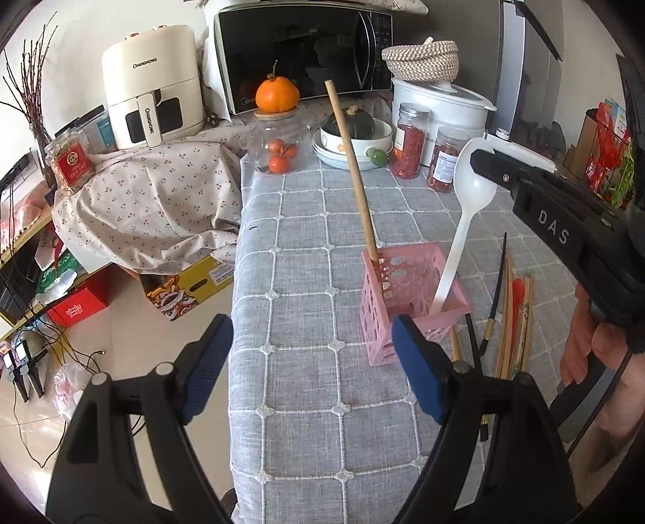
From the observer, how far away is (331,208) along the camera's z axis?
1.295 feet

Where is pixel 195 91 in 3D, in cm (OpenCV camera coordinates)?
(-26.3, -36.9, 42.9)

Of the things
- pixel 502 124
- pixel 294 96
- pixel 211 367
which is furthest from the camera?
pixel 502 124

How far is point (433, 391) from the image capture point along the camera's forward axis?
0.066 metres

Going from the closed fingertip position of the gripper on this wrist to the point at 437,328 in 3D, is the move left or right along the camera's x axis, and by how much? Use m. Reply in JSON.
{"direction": "right", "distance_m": 0.103}

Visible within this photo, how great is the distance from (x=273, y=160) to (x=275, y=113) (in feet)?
0.316

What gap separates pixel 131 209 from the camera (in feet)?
1.434

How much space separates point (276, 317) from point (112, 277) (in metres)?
0.846

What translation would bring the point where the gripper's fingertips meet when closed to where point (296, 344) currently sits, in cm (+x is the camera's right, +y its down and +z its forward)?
(-1.6, 6.1, 12.1)

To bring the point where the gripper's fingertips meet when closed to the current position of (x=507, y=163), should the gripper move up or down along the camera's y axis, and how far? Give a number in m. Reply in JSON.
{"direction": "up", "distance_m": 0.091}

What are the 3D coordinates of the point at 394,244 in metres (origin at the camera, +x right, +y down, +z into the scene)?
(0.118, -0.013, 0.339)

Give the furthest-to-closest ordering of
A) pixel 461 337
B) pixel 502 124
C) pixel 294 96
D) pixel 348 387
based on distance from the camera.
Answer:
1. pixel 502 124
2. pixel 294 96
3. pixel 461 337
4. pixel 348 387

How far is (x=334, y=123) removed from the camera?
438mm

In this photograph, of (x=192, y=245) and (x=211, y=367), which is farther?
(x=192, y=245)

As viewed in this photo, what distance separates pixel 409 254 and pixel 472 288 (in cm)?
15.3

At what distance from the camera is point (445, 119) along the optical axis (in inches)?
14.58

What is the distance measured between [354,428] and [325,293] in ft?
0.523

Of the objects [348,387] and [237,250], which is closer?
[348,387]

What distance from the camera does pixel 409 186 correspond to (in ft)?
1.428

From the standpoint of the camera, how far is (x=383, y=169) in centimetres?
47.7

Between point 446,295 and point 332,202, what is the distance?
0.272 metres

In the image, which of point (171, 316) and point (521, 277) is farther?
point (171, 316)

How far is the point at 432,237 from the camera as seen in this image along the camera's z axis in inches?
13.61

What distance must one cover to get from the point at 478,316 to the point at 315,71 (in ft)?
1.888

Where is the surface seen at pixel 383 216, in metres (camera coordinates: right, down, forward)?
(0.115, -0.059, 0.379)

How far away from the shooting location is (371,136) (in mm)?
442

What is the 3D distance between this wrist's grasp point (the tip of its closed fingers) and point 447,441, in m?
0.096
